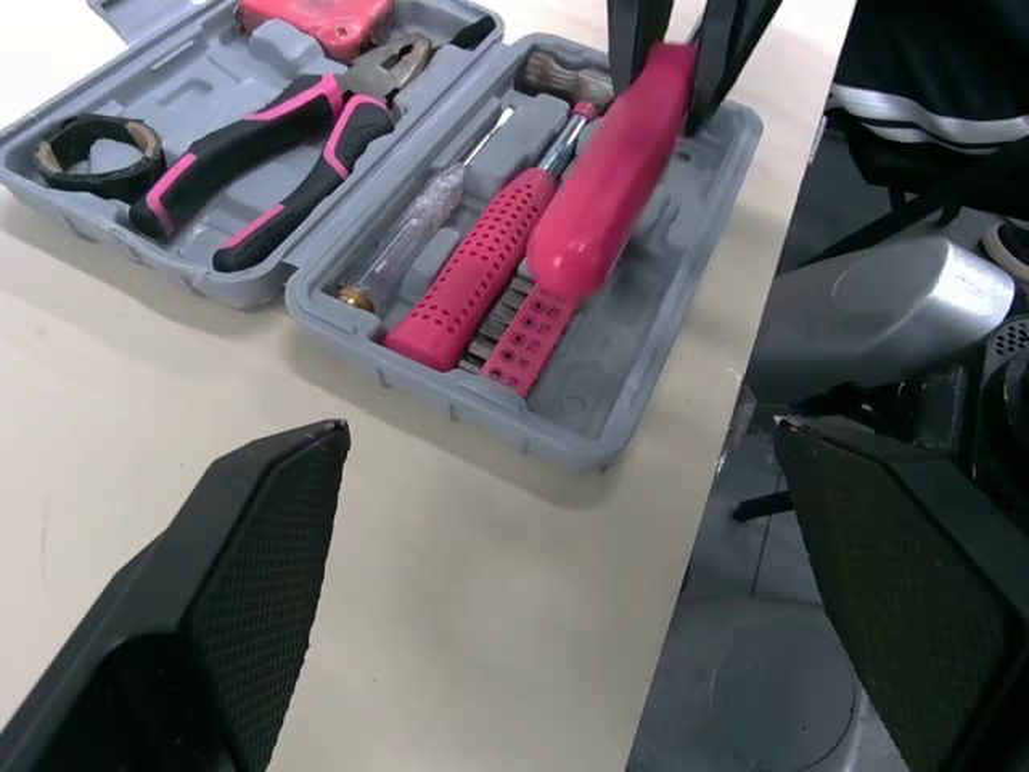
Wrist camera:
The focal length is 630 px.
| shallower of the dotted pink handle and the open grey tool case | The open grey tool case |
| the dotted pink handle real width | 2.2 cm |
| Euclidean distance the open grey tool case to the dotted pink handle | 6.0 cm |
